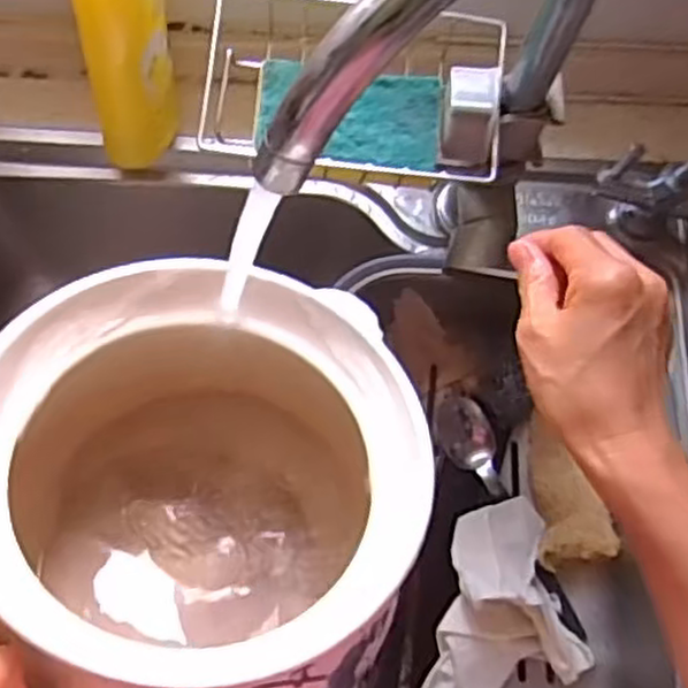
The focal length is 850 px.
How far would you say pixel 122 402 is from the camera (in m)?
0.520

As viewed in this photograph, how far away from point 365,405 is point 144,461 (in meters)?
0.163

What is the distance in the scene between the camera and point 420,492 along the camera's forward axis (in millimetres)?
382

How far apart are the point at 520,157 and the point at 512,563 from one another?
0.282m

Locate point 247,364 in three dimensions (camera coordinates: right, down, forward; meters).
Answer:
(-0.062, 0.013, 0.545)

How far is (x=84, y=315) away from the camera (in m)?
0.415

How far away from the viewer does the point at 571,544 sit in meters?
0.614

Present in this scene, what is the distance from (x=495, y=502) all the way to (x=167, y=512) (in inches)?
10.16

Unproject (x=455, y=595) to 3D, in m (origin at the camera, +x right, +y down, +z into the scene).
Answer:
(0.076, 0.173, 0.604)

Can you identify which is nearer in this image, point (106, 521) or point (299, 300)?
point (299, 300)

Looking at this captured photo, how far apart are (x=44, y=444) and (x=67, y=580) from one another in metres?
0.078

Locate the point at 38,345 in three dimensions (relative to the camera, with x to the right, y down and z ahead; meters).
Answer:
(-0.144, 0.001, 0.394)

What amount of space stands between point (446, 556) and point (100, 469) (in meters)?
0.258

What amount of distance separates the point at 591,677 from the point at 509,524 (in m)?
0.114

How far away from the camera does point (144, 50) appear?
520mm

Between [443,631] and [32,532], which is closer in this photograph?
[32,532]

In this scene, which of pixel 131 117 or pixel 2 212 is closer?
pixel 131 117

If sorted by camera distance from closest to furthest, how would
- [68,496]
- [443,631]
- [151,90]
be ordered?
[68,496] → [151,90] → [443,631]

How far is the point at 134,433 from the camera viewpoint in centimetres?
51.6

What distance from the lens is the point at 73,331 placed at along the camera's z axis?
1.343 ft

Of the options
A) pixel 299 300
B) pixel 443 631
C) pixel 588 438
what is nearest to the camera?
pixel 588 438

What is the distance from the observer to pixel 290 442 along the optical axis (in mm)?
526

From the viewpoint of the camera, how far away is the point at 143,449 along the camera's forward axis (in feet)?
1.681
